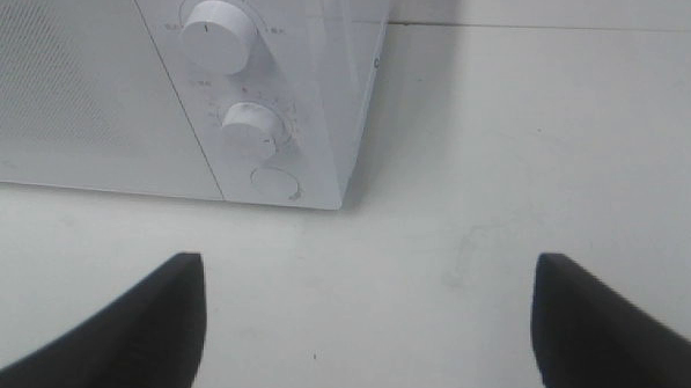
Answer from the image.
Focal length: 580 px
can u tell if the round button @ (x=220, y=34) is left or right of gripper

left

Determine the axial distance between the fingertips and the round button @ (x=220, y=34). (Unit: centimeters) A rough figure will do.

20cm or so.

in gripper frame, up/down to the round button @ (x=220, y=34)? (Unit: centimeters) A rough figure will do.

Move 2cm up.

